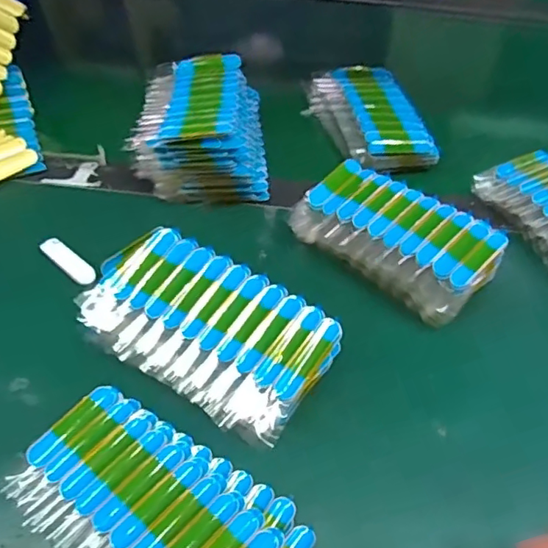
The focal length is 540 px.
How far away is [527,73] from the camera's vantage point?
210.7cm

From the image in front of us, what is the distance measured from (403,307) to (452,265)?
0.048m

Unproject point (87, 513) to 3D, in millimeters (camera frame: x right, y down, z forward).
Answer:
(-105, 136, 297)

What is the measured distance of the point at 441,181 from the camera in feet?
6.716

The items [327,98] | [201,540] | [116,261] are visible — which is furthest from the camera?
[327,98]

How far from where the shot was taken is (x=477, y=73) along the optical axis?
7.198 ft

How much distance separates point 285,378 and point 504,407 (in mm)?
158

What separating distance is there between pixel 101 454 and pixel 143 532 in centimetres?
5.6

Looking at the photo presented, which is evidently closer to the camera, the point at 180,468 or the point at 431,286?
the point at 180,468

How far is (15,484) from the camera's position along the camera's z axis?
32.3cm

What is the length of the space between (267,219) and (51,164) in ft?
0.684

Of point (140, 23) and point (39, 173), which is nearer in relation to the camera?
point (39, 173)

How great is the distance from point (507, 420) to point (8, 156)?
47.0 centimetres

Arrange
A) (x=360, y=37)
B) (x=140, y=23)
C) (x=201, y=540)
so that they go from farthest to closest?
1. (x=360, y=37)
2. (x=140, y=23)
3. (x=201, y=540)

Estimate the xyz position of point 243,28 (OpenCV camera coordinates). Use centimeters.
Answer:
(-5.5, -47.6, 117.5)

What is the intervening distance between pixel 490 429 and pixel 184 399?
21.1 centimetres

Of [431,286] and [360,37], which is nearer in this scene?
[431,286]

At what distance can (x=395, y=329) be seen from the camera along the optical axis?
40.1cm

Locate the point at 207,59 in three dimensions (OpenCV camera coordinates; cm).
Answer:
(-6.4, -21.0, 59.3)

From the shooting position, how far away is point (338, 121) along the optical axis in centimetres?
57.3

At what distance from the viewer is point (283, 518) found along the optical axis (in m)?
0.291

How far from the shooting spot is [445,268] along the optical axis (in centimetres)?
39.2

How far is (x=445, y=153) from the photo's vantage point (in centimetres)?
201.5
